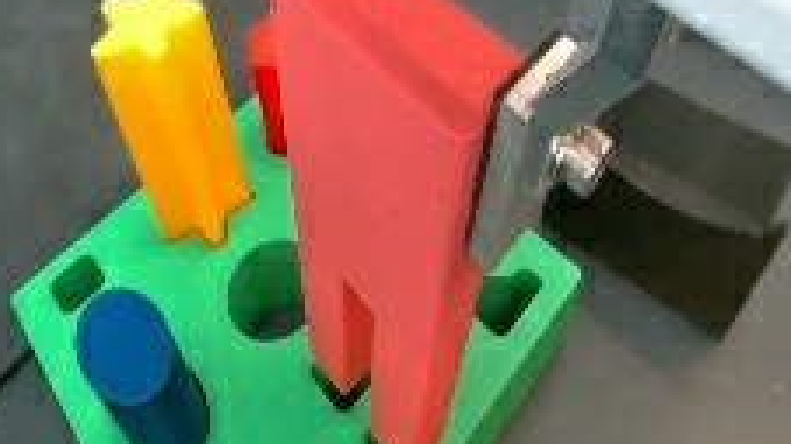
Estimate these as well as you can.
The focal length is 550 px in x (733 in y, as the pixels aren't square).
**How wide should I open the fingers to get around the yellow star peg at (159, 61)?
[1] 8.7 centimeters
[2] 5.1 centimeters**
2

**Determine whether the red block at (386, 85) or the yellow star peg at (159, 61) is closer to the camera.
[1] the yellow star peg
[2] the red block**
2

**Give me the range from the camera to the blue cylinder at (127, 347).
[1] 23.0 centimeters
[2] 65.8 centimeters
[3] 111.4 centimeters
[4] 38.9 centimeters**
1

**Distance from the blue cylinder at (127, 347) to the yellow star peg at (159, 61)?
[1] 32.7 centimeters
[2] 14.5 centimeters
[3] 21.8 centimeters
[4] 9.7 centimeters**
4

